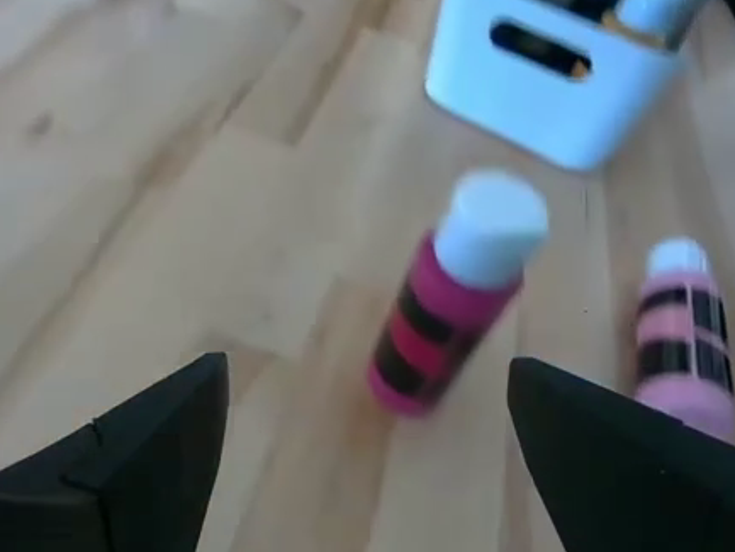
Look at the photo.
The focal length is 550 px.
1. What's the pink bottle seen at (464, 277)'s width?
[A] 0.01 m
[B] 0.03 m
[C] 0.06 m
[B] 0.03 m
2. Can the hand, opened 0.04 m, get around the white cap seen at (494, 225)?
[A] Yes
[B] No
[A] Yes
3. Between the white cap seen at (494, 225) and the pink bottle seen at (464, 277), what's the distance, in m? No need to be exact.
0.02 m
